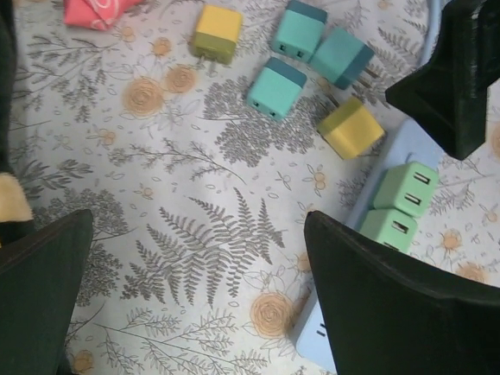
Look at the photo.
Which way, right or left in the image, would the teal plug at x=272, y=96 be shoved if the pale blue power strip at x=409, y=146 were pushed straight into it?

left

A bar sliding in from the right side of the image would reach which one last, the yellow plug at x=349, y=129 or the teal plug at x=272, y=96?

the teal plug

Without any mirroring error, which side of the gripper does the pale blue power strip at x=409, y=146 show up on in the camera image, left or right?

right

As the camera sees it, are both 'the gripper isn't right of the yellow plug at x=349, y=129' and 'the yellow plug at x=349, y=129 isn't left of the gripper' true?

yes

